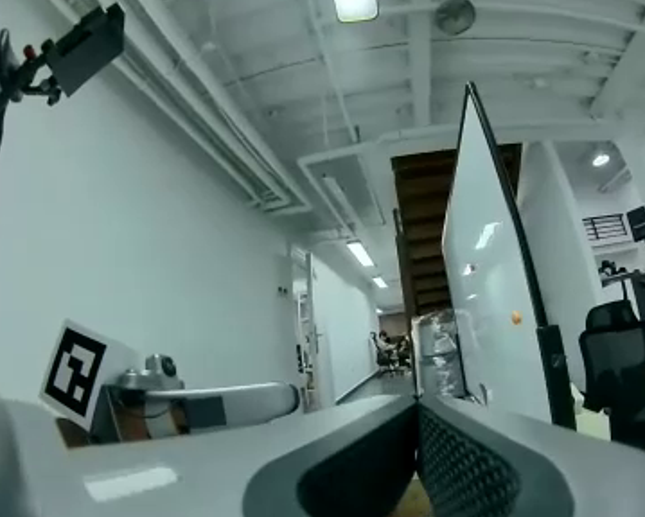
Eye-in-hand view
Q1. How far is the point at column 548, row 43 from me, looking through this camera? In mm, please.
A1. The distance from the camera to the point at column 548, row 43 is 1109 millimeters.

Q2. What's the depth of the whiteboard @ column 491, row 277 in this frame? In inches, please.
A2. From the viewpoint of this photo, the whiteboard @ column 491, row 277 is 23.6 inches away.

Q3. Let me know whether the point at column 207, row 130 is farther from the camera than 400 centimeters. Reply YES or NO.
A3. NO.

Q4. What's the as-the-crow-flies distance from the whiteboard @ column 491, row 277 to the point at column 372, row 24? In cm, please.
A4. The distance of the whiteboard @ column 491, row 277 from the point at column 372, row 24 is about 163.6 centimeters.

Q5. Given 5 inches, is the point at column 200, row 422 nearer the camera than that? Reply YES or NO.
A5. NO.

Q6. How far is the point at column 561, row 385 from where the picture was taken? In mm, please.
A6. The estimated depth of the point at column 561, row 385 from the camera is 278 millimeters.

